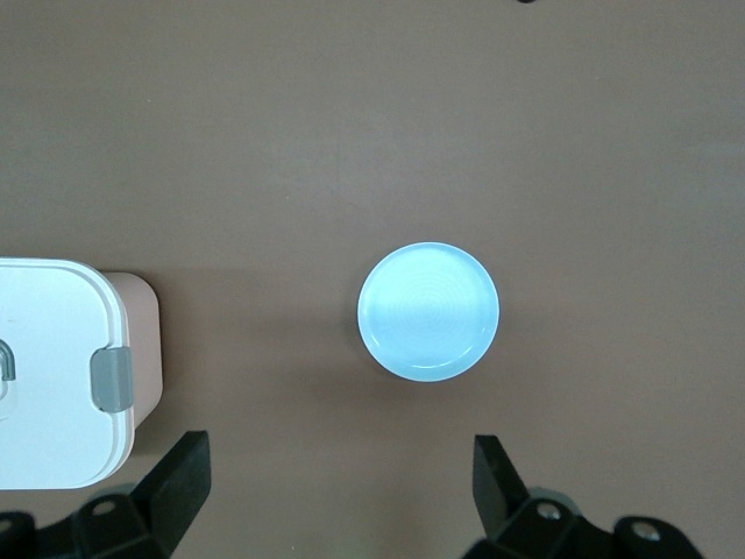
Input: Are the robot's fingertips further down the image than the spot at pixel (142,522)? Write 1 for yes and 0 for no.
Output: 0.
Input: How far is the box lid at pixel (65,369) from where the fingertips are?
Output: 42.1 cm.
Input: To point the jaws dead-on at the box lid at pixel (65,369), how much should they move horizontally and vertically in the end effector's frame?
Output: Left: 30.1 cm; down: 6.3 cm.
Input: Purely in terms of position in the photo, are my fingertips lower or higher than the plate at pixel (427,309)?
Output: Lower.
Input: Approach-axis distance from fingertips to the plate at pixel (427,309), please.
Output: 43.2 cm.
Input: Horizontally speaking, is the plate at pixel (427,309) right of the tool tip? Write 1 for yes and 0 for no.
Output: 1
